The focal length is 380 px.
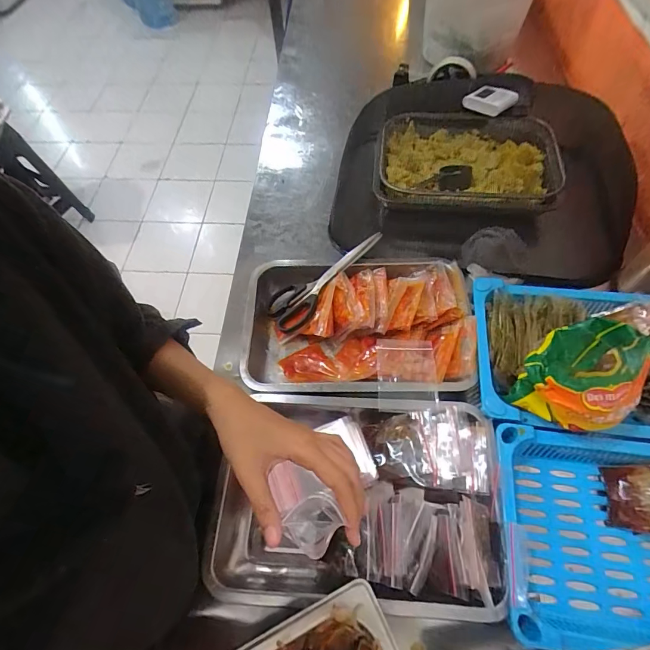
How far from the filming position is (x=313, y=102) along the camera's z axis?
82.1 cm

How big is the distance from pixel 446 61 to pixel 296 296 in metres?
0.558

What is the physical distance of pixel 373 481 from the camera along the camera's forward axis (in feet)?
1.449

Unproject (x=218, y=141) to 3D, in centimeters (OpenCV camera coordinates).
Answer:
(-61.5, -105.9, 221.4)

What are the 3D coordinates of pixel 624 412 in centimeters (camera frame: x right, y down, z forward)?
(28.9, 8.4, 37.0)

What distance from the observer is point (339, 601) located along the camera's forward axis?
0.321 m

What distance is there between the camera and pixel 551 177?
0.652 metres

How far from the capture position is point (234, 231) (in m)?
1.819

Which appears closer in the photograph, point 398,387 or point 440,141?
point 398,387

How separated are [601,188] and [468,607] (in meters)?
0.586

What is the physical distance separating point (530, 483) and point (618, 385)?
16.8 centimetres

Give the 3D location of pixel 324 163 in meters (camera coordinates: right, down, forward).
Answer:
(-0.002, -0.313, 0.741)

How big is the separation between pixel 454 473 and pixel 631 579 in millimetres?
205

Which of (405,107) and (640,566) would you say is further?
(405,107)

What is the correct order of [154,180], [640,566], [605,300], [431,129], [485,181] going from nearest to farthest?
[640,566] → [605,300] → [485,181] → [431,129] → [154,180]

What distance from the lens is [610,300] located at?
0.520 meters

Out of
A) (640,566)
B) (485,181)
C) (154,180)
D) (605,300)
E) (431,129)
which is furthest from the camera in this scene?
(154,180)

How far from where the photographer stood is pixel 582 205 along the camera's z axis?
594mm

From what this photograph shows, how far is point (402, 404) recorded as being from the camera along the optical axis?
1.515 ft

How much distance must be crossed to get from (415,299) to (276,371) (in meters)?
0.215

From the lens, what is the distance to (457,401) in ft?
1.502

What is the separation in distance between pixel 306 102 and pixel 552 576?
0.911m
